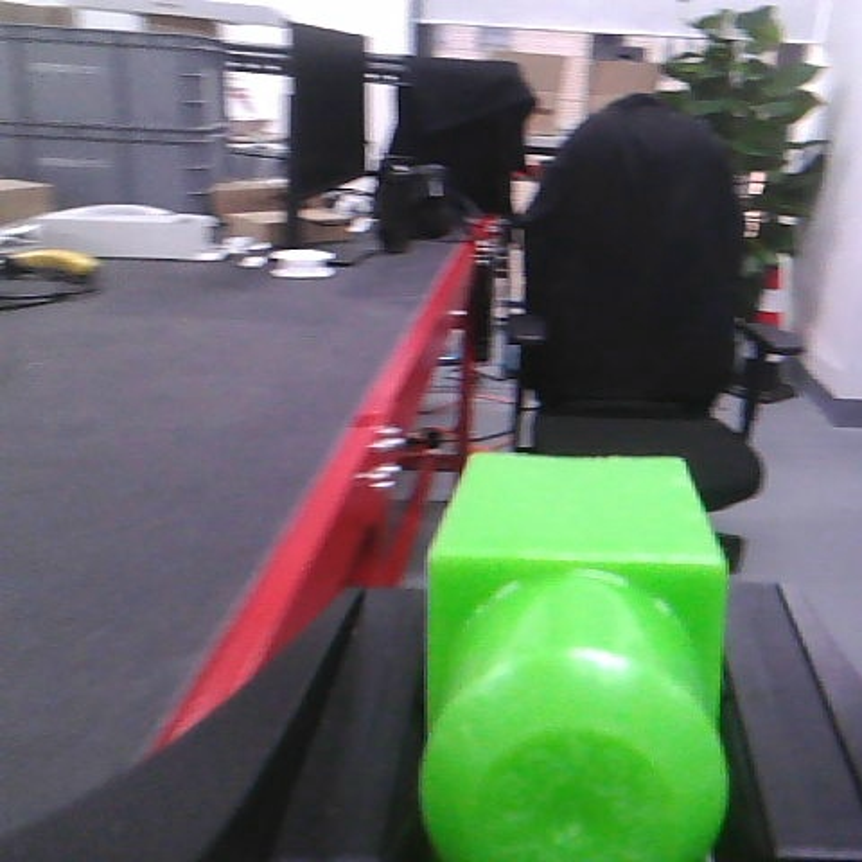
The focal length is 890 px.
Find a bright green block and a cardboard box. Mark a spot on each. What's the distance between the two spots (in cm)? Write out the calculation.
Bright green block: pixel (577, 570), depth ≈ 9.1 cm
Cardboard box: pixel (33, 202), depth ≈ 190.6 cm
Difference across the image ≈ 118.7 cm
Depth difference = 190.6 - 9.1 = 181.5 cm
Straight-line distance = sqrt(difference across the image^2 + depth difference^2) = sqrt(118.7^2 + 181.5^2) = 216.9 cm
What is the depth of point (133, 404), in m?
1.071
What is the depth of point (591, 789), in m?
0.078
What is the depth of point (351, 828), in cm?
8.0
